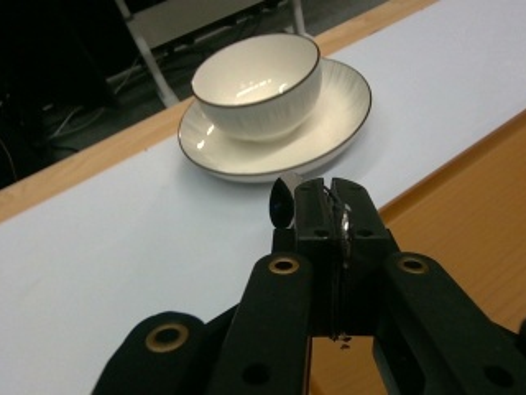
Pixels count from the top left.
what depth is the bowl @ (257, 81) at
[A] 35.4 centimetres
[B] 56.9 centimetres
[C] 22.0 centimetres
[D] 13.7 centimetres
[A]
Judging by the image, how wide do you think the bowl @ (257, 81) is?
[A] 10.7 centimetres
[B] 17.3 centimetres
[A]
